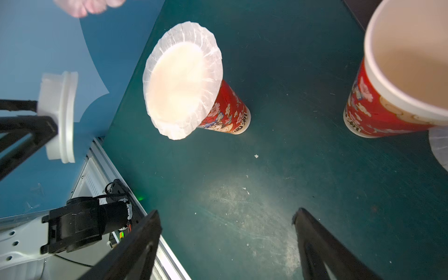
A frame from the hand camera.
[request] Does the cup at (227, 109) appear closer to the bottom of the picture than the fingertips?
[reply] No.
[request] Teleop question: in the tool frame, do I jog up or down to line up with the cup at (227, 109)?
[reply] Up.
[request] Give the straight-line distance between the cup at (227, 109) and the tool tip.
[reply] About 14.1 cm.
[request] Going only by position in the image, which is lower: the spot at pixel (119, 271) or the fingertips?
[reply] The spot at pixel (119, 271).
